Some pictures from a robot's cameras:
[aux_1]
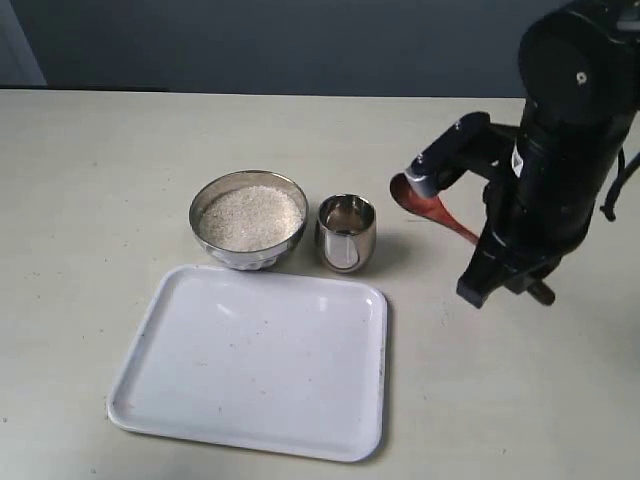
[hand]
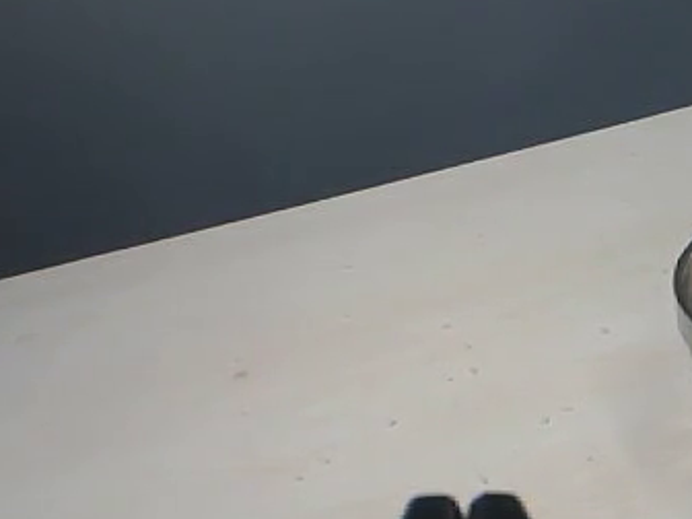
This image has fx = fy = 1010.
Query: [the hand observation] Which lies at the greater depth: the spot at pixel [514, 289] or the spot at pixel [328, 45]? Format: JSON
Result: {"answer": "spot at pixel [328, 45]"}
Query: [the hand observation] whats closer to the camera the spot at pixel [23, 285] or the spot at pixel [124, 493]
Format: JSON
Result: {"answer": "spot at pixel [124, 493]"}
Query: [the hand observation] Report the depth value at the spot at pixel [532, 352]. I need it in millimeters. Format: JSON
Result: {"answer_mm": 491}
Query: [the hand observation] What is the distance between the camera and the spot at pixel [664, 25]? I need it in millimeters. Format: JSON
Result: {"answer_mm": 913}
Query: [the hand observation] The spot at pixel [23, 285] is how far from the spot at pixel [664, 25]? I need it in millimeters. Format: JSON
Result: {"answer_mm": 592}
